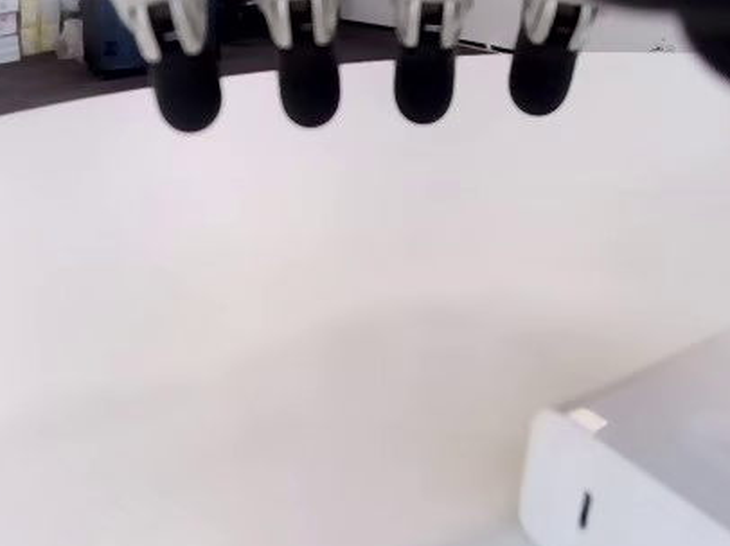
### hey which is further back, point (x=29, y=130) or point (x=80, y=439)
point (x=29, y=130)

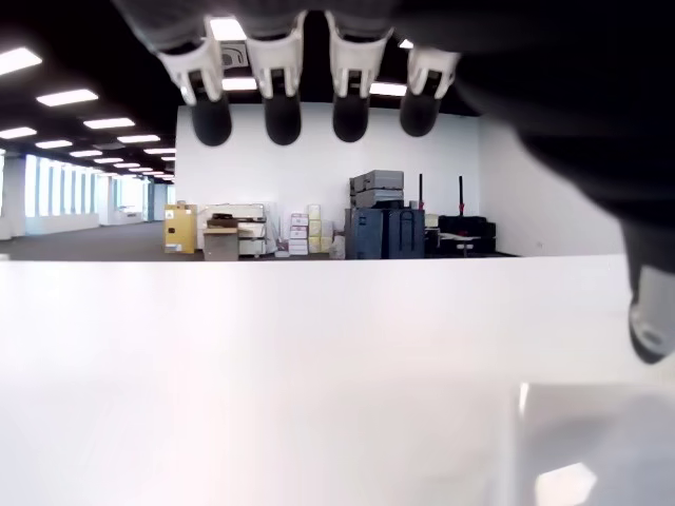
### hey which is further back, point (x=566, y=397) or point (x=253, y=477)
point (x=566, y=397)

